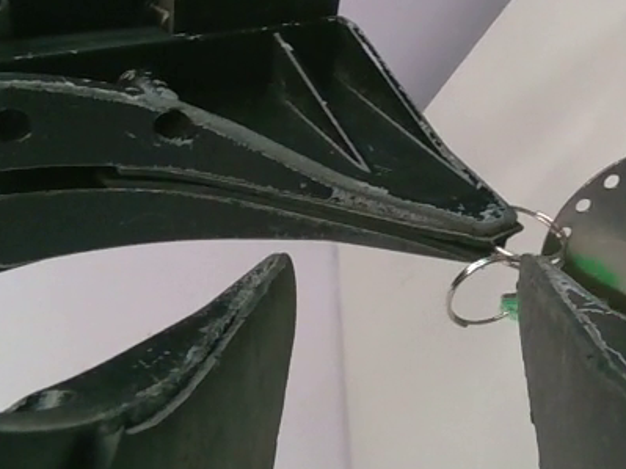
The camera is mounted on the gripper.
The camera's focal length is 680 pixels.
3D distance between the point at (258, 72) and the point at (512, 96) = 63cm
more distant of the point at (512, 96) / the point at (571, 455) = the point at (512, 96)
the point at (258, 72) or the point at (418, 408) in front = the point at (258, 72)
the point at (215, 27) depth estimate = 17cm
